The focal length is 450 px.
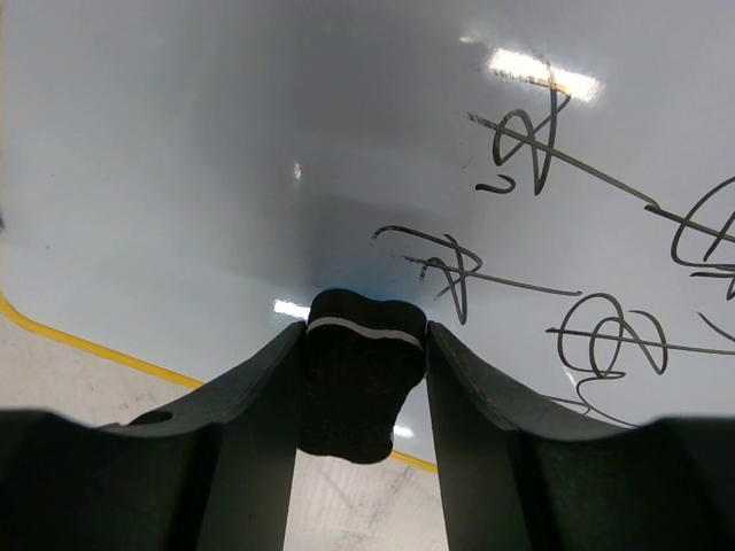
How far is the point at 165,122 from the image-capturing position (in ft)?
0.429

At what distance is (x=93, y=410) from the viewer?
21.1cm

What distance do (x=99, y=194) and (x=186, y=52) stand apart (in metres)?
0.058

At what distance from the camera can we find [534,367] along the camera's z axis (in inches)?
7.10

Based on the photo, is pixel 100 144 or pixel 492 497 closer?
pixel 492 497

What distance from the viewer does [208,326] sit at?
176mm

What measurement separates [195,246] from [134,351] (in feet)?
0.213

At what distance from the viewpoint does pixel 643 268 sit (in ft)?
0.497

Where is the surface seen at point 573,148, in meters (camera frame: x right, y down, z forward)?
(0.060, -0.039, 0.130)

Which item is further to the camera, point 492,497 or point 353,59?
point 353,59

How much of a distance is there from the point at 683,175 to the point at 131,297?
193 mm

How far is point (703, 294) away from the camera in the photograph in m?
0.156

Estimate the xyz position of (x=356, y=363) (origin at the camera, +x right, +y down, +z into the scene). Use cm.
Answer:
(-0.4, 2.5, 13.7)

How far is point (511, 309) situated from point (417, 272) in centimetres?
3.9

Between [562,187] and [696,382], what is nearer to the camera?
[562,187]

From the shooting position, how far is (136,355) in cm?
18.8

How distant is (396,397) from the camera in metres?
0.142

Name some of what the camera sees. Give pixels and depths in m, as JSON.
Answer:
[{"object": "dark scribbles", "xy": [519, 136], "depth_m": 0.129}]
